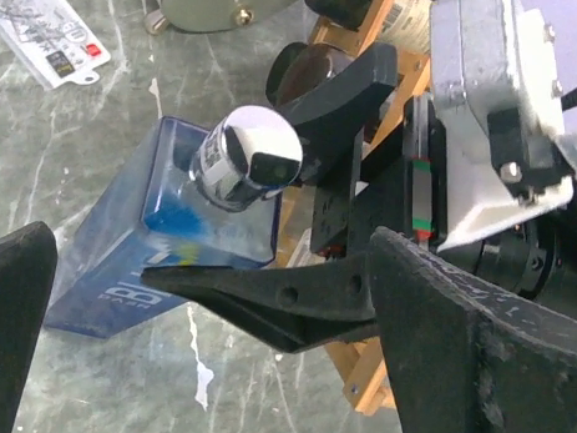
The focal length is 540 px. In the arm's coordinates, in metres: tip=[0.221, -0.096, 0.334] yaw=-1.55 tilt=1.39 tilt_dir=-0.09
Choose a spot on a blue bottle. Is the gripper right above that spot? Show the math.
Blue bottle: at (187, 207)
Spot straight below the gripper: (15, 362)
Error right in the picture ≈ 0.020 m
Error up in the picture ≈ 0.035 m
Picture right, in the arm's axes = (cos(yaw), sin(yaw)) = (cos(-1.55), sin(-1.55)) = (0.021, -1.000)
Picture up, in the arm's axes = (-sin(yaw), cos(yaw)) = (1.000, 0.021)
Move = error right * picture right + error up * picture up = 0.020 * (0.021, -1.000) + 0.035 * (1.000, 0.021) = (0.035, -0.019) m
Goal = tip + move = (0.221, -0.096) + (0.035, -0.019) = (0.256, -0.115) m
Length of the move = sqrt(0.035^2 + (-0.019)^2) = 0.040 m
Lined up (within 0.02 m)? 0.040 >= 0.02, so no
